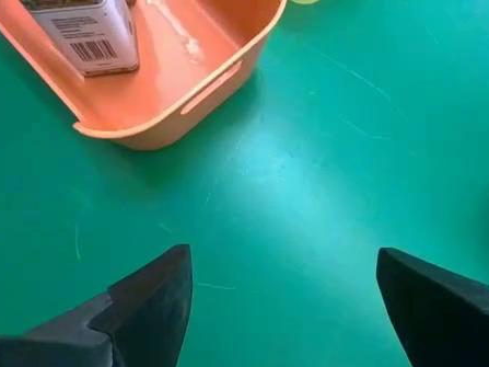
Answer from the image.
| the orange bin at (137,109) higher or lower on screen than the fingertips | Higher |
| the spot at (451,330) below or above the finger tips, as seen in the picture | Below |
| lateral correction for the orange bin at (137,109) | Left |
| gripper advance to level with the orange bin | 0.169 metres |
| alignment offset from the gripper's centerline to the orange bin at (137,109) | Left: 0.097 metres, then up: 0.026 metres |
